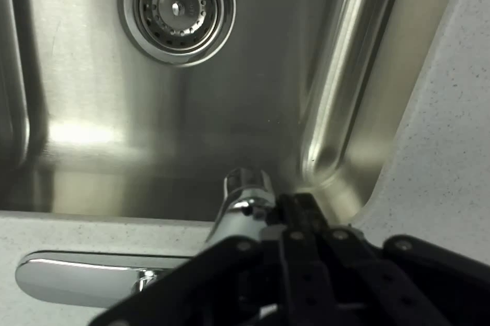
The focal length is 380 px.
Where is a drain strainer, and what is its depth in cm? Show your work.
Location: (179, 12)
Opposite edges: (127, 23), (232, 23)
Span in pixels = 232 - 127 = 105 px
Physical span ≈ 11.7 cm
Depth = focal length × physical span / span in pixels = 380 × 11.7 / 105 = 42.3 cm
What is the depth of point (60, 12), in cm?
40.4
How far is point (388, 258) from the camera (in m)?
0.121
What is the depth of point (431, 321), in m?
0.080
